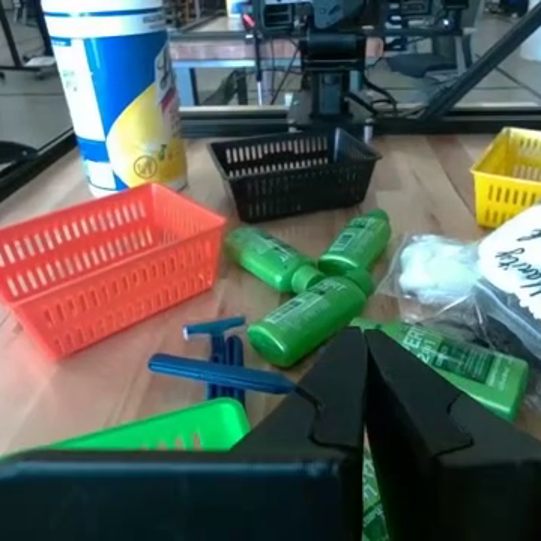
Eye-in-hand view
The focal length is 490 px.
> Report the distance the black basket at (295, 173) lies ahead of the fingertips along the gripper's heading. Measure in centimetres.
37 centimetres.
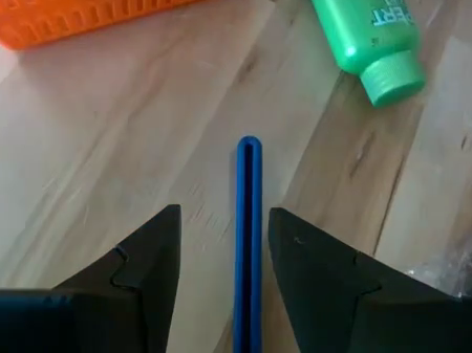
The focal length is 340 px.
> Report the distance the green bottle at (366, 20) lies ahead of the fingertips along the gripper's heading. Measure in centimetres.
6 centimetres.
